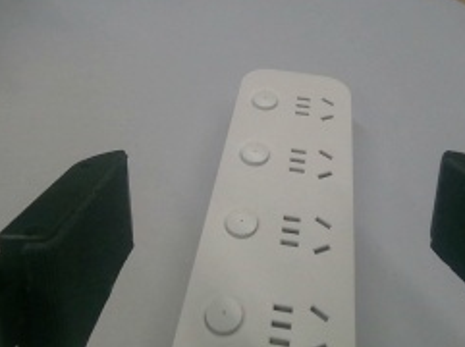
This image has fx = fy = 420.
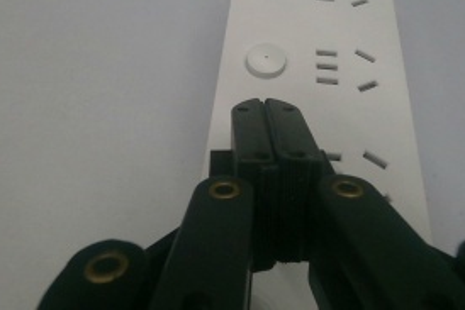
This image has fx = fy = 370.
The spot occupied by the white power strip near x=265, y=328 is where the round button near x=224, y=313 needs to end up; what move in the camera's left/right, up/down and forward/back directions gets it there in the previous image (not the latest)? 1.5 centimetres right / 0.5 centimetres down / 0.2 centimetres back
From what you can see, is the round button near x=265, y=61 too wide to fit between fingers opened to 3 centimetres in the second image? no
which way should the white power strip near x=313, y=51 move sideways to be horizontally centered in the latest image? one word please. left
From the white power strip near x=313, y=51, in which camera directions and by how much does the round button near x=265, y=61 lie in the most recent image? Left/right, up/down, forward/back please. 1.8 centimetres left / 0.4 centimetres down / 0.5 centimetres back
